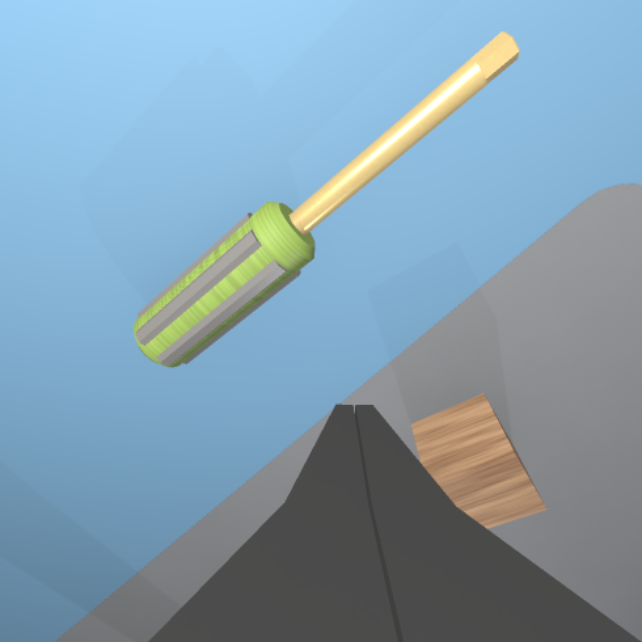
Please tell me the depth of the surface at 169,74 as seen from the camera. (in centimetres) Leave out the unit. 12.7
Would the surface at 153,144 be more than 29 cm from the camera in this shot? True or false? False.
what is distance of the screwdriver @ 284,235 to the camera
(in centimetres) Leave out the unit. 12.7
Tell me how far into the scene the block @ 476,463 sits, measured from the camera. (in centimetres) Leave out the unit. 16.2
